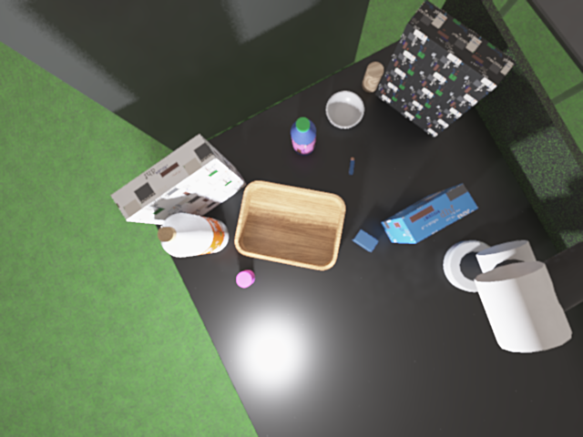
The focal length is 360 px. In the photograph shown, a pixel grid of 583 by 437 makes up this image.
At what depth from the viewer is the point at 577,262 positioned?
0.54 meters

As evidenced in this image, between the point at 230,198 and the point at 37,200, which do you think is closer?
the point at 230,198

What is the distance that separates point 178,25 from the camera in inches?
35.91

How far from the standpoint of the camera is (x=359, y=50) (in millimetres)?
1667

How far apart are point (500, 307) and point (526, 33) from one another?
1650mm

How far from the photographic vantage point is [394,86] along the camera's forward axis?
0.86 metres

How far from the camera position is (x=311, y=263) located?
37.14 inches

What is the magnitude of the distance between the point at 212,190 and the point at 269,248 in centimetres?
22.7

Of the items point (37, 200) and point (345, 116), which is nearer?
point (345, 116)

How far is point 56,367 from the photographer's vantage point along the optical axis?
1.66 m

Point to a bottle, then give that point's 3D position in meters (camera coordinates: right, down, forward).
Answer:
(303, 136), at (0.028, -0.187, 0.824)

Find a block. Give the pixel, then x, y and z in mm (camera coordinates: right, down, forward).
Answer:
(365, 240), at (185, 56, 904)

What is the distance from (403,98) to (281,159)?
0.34 meters

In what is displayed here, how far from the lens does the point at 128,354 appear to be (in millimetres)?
1645

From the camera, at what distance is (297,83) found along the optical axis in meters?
1.58

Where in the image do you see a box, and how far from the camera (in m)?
[440,70], 0.697 m

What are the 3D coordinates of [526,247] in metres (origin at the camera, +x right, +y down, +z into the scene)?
(0.448, 0.055, 0.694)

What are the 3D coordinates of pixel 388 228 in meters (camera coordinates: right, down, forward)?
(0.239, 0.024, 0.894)

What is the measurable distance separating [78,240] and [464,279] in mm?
1618

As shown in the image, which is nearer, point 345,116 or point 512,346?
point 512,346
